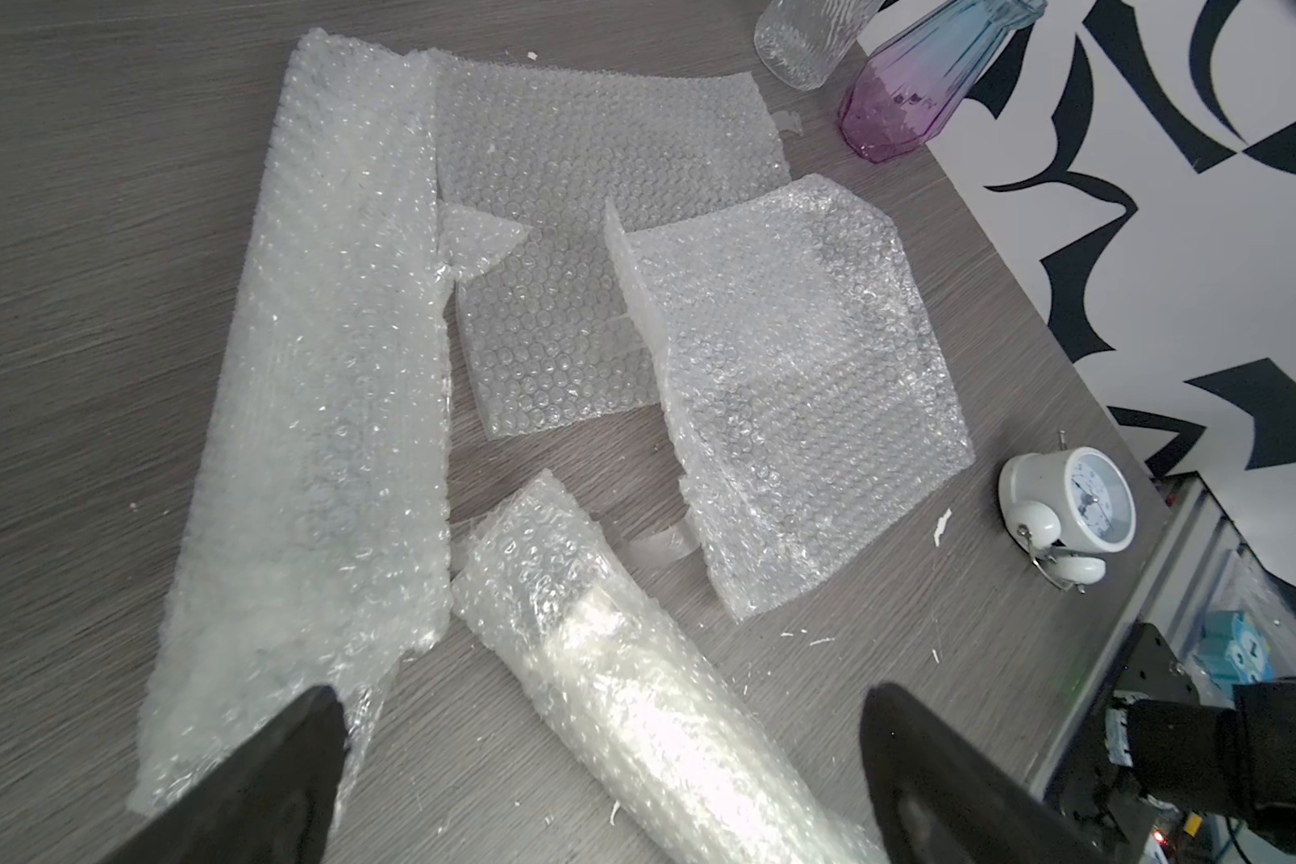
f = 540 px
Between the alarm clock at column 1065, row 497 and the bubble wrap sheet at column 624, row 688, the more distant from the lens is the alarm clock.
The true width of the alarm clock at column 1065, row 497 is 9.6 cm.
